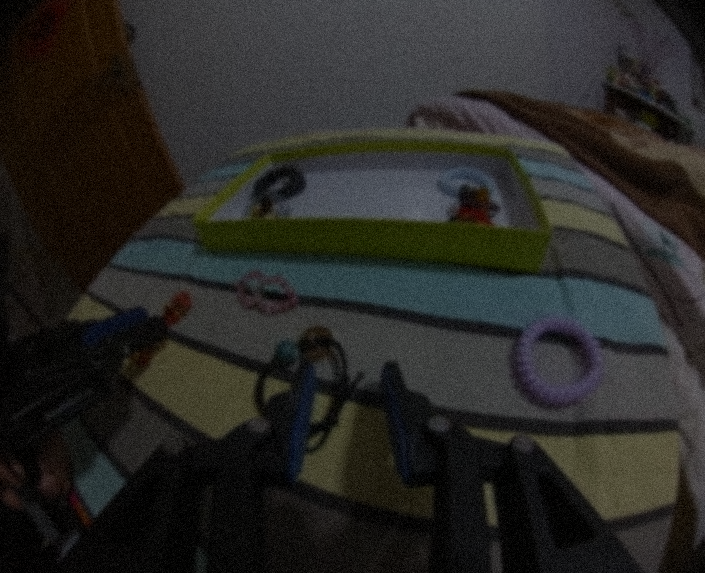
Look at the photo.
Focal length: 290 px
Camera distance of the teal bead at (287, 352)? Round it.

Its depth is about 14 cm.

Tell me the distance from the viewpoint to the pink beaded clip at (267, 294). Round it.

I'd estimate 18 cm.

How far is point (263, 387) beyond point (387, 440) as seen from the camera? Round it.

Around 2 cm, I think.

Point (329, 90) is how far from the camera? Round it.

I'd say 105 cm.

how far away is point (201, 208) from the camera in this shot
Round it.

Looks like 32 cm.

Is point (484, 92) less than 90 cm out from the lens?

yes

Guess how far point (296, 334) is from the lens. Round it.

16 cm from the camera.

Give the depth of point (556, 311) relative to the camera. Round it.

Approximately 14 cm.

